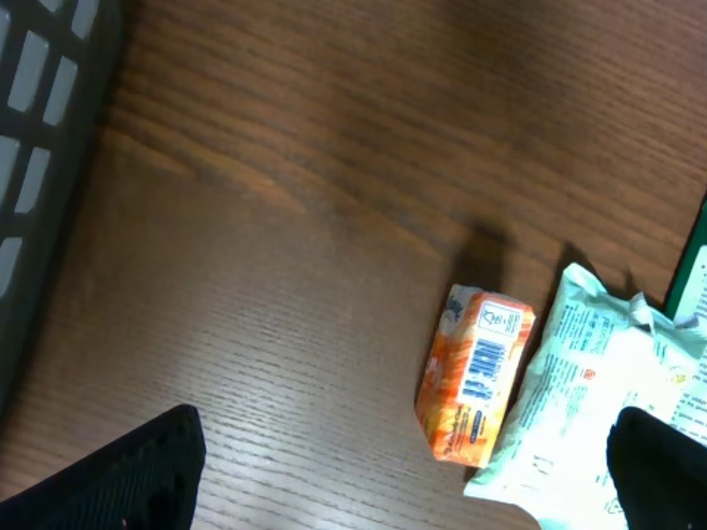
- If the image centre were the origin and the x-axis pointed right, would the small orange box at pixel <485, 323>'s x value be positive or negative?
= positive
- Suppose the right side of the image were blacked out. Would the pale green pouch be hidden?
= yes
